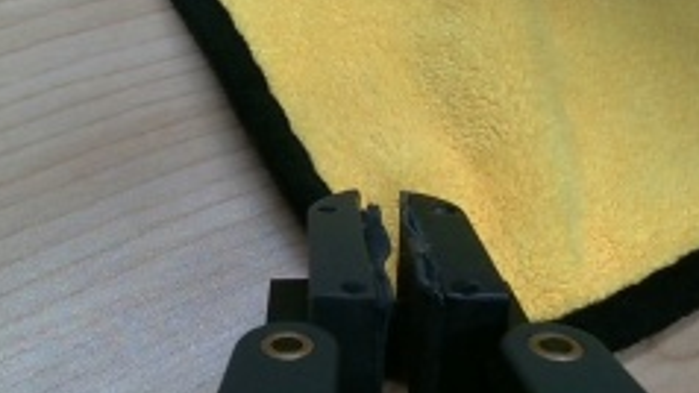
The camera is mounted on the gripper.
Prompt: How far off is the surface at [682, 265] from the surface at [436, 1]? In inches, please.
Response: Approx. 3.2 in

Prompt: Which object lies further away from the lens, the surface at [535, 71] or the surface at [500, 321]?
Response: The surface at [535, 71]

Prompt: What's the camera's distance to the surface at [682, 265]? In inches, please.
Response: Approx. 5.2 in

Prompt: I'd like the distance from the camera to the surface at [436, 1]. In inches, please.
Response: Approx. 6.2 in

